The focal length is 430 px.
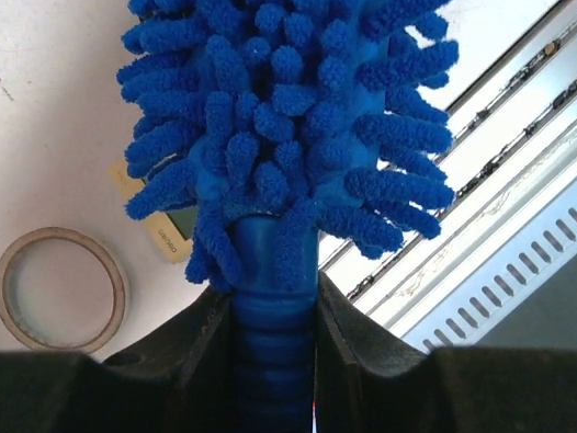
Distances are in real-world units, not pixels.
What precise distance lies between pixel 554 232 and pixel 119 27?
1.058 ft

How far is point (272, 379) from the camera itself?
0.373 ft

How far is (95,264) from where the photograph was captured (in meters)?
0.297

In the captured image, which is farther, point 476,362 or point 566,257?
point 566,257

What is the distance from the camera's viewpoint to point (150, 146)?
11.9 cm

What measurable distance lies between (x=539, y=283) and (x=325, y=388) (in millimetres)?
260

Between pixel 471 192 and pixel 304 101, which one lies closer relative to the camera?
pixel 304 101

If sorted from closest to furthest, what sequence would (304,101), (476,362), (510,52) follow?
(476,362) → (304,101) → (510,52)

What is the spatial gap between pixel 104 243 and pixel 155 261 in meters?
0.037

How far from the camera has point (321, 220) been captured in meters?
0.112

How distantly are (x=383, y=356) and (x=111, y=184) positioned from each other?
10.26 inches

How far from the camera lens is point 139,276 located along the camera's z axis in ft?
0.977

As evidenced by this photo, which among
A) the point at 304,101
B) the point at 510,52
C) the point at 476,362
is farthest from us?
the point at 510,52

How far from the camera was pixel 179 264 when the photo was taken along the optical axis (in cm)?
29.6

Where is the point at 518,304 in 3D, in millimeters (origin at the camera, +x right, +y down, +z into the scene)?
(160, 61, 300)

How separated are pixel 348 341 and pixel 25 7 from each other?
314 millimetres

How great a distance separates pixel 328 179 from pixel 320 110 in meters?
0.017

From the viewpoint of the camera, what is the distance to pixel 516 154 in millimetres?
291

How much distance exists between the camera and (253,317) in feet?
0.377

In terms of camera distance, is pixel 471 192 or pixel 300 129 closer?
pixel 300 129

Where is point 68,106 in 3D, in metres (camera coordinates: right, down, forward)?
(-0.148, -0.074, 0.286)

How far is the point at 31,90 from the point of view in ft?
0.935

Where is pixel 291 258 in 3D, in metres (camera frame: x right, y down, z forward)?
(0.001, 0.011, 0.113)
